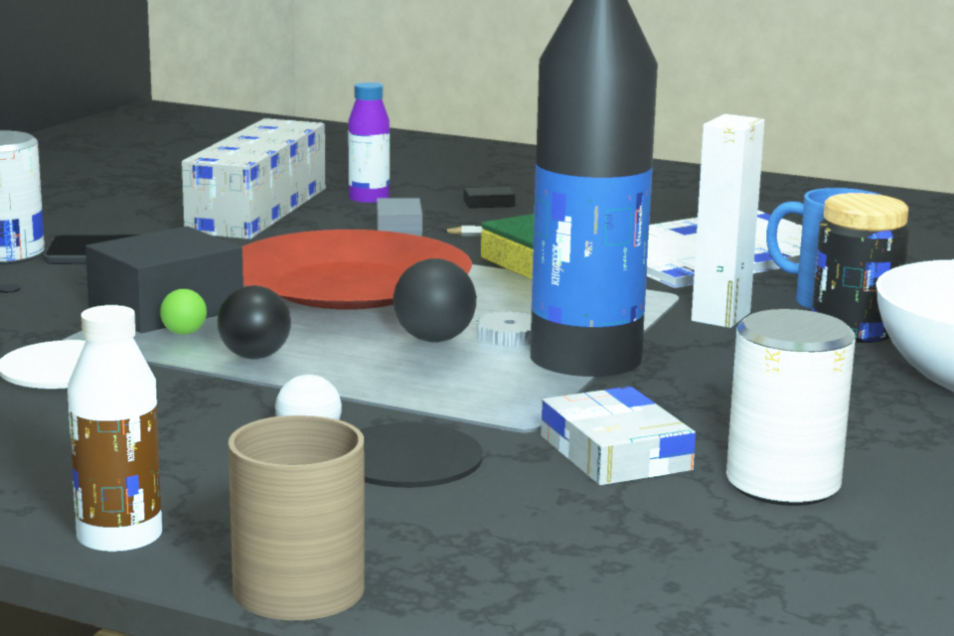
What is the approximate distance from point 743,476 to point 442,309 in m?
0.324

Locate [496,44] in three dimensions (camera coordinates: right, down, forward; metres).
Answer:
(0.051, -0.721, 4.457)

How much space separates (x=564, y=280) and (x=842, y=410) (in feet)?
0.895

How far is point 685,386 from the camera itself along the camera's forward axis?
127.8 centimetres

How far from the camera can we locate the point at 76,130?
2.078 metres

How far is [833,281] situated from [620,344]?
0.205 meters

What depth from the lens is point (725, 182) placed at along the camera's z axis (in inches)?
54.13

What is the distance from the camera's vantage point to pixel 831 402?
1056mm

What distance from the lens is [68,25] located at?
209.6cm

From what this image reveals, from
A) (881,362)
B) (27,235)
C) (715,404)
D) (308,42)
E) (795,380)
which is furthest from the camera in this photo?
(308,42)

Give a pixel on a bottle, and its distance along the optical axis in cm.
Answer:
(369, 145), 175.8 cm

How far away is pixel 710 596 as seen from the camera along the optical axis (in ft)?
3.145

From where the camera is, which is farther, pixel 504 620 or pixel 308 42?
pixel 308 42

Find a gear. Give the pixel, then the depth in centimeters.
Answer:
(505, 328), 135.3 centimeters

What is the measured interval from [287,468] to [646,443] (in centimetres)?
29.7

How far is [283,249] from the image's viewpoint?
5.061 feet

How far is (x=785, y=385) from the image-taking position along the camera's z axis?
3.440 feet

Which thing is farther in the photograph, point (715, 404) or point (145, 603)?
point (715, 404)

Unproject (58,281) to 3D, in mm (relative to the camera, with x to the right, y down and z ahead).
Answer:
(-370, -32, 1495)
